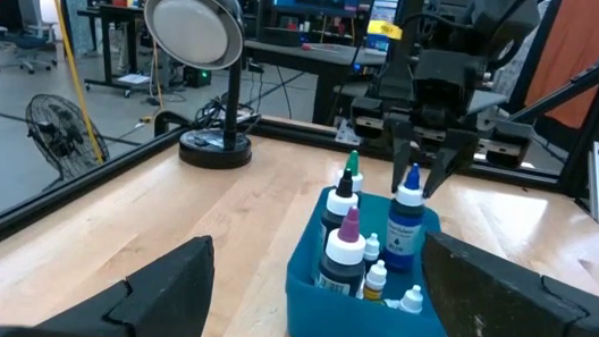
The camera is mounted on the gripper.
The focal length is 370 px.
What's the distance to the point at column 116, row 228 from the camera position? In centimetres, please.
I'd estimate 42.5cm.
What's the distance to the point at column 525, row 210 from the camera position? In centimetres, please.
I'd estimate 62.0cm.
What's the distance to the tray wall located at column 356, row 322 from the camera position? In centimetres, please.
I'd estimate 27.2cm.
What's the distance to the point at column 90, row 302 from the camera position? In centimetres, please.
I'd estimate 6.4cm.
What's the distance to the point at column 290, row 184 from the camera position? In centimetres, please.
I'd estimate 59.5cm.
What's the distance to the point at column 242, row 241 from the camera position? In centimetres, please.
I'd estimate 43.4cm.
